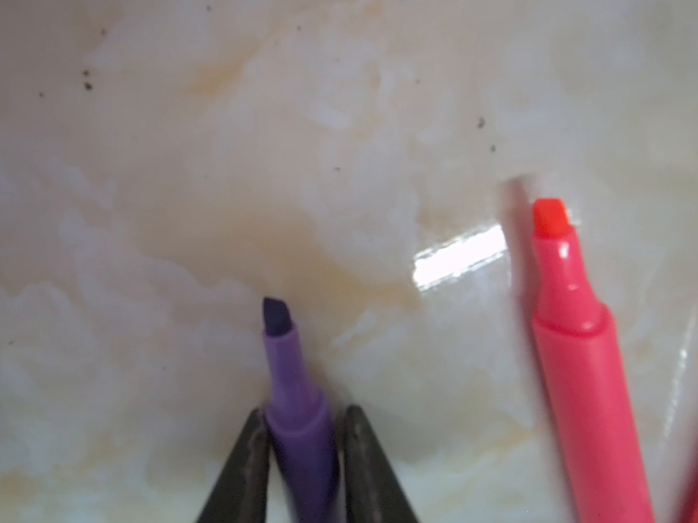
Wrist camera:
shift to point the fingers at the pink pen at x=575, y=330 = Right 0.05m / up 0.03m.
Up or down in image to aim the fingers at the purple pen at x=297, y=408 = Up.
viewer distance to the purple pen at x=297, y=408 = 0.08m.
